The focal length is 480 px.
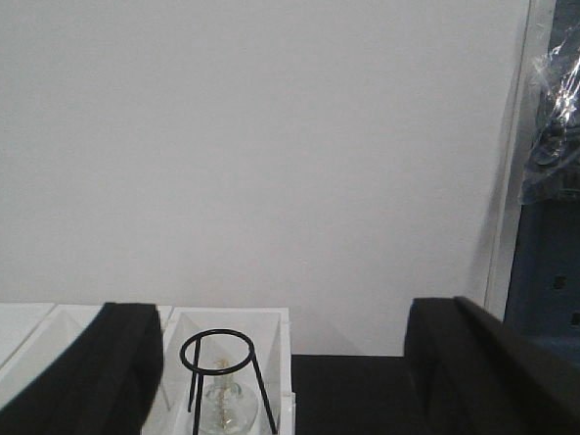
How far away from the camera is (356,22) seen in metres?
0.606

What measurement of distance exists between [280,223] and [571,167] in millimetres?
366

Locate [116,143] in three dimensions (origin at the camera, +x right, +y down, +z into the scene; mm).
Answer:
(-234, -100, 650)

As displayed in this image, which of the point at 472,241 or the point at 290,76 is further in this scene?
the point at 472,241

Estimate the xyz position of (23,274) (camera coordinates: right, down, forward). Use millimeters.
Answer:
(-388, 83, 710)

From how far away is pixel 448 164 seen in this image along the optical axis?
66.1 centimetres

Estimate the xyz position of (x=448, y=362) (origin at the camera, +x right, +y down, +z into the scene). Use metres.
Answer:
(0.029, 0.027, 0.090)

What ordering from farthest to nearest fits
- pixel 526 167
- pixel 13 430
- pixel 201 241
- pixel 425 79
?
pixel 201 241, pixel 425 79, pixel 526 167, pixel 13 430

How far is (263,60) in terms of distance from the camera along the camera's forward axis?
619mm

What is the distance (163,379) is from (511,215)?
498 mm

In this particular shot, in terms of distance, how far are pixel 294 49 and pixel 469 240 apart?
360 mm

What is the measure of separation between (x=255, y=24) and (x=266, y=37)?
0.020 meters

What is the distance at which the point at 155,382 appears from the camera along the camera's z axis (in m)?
0.111

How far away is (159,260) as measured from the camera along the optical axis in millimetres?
703

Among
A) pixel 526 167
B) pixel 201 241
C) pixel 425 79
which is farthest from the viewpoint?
pixel 201 241

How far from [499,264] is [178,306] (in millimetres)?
469

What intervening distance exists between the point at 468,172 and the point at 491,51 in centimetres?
15.8

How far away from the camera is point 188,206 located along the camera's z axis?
2.222ft

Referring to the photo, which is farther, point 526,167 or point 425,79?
point 425,79

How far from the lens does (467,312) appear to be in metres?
0.104

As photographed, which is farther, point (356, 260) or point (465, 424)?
point (356, 260)

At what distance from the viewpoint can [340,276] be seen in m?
0.712

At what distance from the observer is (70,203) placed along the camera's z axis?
2.215ft
